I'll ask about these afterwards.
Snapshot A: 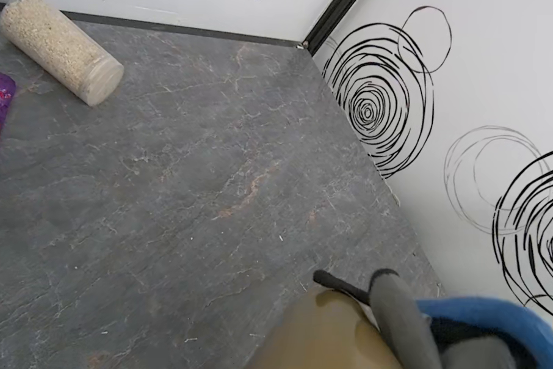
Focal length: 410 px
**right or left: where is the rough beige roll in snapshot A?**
Left.

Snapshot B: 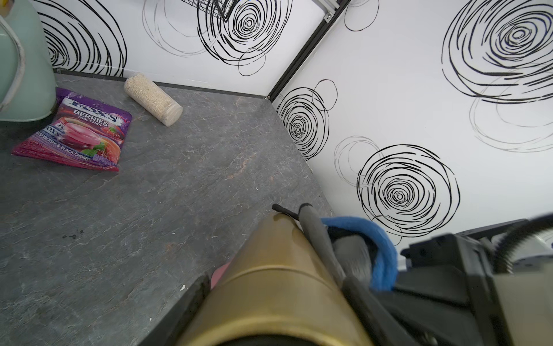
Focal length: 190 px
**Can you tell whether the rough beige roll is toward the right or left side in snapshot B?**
Left.

